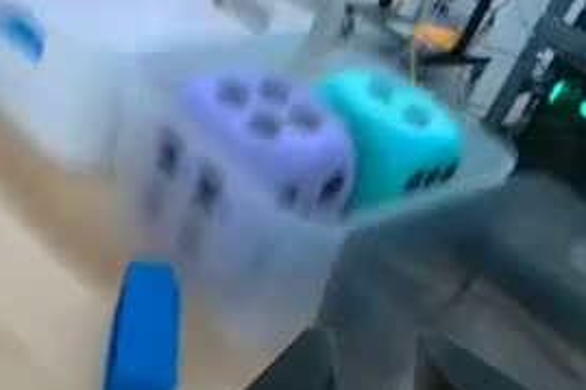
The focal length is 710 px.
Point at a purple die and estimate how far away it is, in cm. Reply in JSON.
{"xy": [262, 114], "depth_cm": 32.9}
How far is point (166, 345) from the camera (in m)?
0.269
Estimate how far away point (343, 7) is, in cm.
376.2
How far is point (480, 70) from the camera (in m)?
3.648
